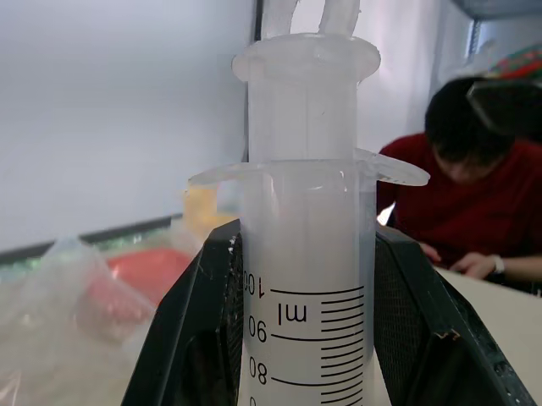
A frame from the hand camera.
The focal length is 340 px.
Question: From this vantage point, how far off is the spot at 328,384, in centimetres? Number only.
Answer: 7.9

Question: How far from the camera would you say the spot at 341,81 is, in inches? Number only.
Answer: 3.2

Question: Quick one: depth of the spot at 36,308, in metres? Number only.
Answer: 0.305

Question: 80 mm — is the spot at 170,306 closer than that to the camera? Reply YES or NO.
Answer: YES

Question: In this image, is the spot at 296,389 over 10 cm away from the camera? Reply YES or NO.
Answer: NO

